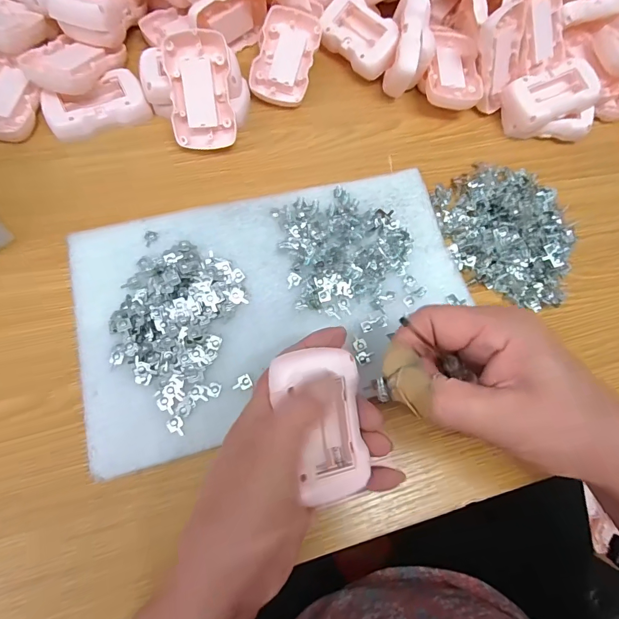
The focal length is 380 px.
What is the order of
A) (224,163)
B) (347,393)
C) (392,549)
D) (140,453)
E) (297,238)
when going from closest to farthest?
(347,393) < (140,453) < (297,238) < (224,163) < (392,549)

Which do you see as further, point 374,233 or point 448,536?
point 448,536

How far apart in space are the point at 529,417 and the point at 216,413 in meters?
0.192

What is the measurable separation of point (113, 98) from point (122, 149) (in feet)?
0.163

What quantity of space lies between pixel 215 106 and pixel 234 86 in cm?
3.0

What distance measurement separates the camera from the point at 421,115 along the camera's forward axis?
1.316 feet

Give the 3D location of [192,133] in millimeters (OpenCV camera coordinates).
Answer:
(-105, -158, 344)

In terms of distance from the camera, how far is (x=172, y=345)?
27.7 cm

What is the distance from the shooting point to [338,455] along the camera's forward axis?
22.6 cm

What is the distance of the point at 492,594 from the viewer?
1.140 feet

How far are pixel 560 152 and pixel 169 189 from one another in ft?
1.337

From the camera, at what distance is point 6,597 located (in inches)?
9.08

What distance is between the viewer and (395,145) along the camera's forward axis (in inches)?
15.03

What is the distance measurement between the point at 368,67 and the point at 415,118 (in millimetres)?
69

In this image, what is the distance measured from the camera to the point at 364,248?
32.1cm

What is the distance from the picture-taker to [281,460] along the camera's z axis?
0.600ft

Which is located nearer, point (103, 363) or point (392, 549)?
point (103, 363)

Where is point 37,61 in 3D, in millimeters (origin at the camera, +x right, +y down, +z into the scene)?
(-225, -205, 318)

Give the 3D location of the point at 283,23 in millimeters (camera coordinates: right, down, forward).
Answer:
(-25, -280, 376)

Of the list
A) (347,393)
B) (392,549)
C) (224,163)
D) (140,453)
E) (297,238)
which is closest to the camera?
(347,393)

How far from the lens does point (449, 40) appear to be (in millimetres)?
407

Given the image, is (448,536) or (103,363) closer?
(103,363)

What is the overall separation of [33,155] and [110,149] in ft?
0.200
